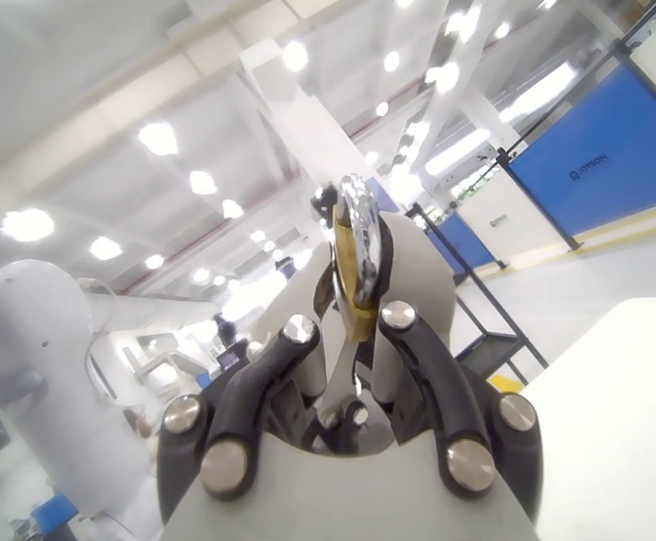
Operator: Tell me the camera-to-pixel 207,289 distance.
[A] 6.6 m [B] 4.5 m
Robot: A
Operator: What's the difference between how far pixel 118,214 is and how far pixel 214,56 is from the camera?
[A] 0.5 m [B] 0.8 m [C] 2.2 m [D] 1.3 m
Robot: D
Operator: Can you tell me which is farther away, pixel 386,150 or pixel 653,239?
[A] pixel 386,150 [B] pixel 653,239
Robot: A
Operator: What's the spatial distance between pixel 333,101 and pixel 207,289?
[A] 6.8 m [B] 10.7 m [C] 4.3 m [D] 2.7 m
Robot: C
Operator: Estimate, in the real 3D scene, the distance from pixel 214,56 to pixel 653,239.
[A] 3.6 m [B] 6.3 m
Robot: A
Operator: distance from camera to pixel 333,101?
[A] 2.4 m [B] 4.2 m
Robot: B
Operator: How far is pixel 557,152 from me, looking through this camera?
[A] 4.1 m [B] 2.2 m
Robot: B
